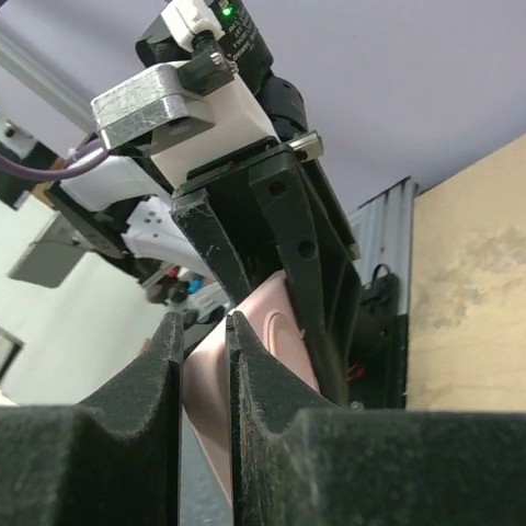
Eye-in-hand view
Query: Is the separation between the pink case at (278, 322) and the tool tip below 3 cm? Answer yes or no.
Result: No
